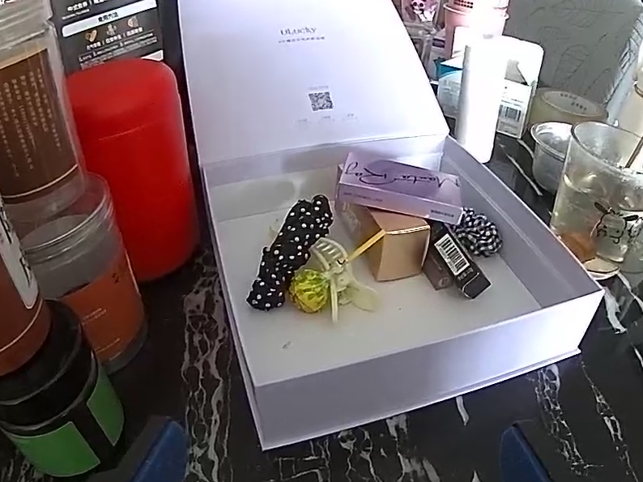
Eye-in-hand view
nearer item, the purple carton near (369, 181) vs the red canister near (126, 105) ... red canister
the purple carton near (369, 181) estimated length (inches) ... 3.5
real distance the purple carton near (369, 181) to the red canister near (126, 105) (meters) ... 0.172
